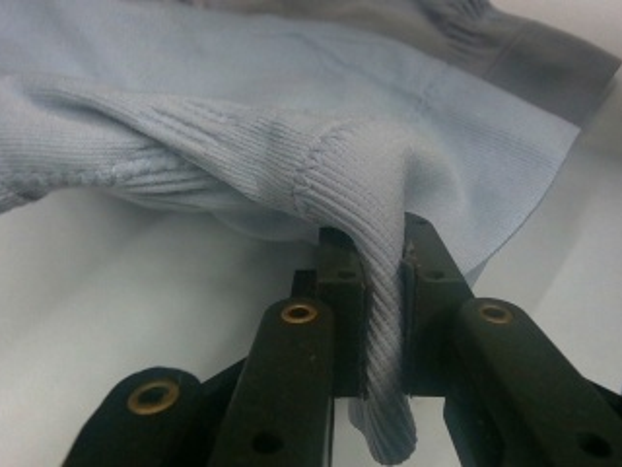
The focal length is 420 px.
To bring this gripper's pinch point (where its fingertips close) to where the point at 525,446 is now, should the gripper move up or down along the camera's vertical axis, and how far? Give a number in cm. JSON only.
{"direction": "down", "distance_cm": 1.8}

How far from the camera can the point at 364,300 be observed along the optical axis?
8.4cm

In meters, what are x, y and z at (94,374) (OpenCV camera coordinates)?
(-0.088, 0.058, 0.176)

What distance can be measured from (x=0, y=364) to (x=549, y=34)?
0.33 metres

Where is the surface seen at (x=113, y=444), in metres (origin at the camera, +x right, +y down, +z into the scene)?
(-0.024, 0.026, 0.052)

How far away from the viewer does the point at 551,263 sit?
185mm

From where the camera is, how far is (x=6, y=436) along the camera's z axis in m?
0.17

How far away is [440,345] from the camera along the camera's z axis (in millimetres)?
80

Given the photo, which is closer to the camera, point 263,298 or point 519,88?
point 263,298

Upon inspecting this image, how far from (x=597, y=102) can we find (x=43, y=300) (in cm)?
29.8

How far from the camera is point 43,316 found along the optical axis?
0.618 ft

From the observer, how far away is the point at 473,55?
23.2 centimetres

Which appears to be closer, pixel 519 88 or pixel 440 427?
pixel 440 427

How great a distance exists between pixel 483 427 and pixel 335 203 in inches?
2.05

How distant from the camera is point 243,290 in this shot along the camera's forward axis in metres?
0.19

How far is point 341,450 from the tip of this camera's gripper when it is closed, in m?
0.09

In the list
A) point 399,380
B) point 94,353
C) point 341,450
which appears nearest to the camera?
point 399,380

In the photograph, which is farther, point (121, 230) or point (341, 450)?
point (121, 230)

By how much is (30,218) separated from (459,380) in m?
0.22

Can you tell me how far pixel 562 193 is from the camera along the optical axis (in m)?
0.20

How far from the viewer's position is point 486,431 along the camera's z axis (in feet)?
0.19

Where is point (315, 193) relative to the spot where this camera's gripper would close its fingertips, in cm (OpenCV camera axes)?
(-1.4, -1.6, -1.9)

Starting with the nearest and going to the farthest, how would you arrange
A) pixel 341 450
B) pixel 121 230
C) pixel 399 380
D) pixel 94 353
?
pixel 399 380, pixel 341 450, pixel 94 353, pixel 121 230

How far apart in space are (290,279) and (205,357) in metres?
0.05

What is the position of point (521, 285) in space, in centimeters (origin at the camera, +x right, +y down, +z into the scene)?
(9.4, 2.3, 18.2)

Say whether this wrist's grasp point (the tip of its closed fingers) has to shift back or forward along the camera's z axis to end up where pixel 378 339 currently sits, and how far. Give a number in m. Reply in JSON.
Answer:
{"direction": "back", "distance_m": 0.026}

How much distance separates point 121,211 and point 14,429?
99mm
